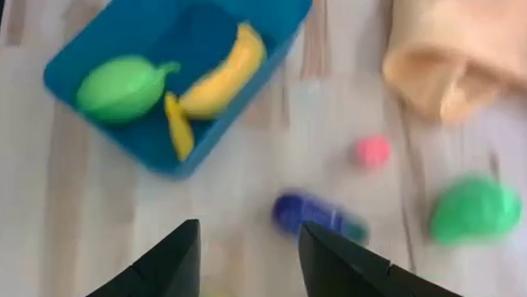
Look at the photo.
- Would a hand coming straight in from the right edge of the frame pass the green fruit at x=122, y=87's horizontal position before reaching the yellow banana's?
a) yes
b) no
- b
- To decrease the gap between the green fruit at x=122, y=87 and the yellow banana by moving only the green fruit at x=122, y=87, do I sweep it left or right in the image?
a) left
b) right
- b
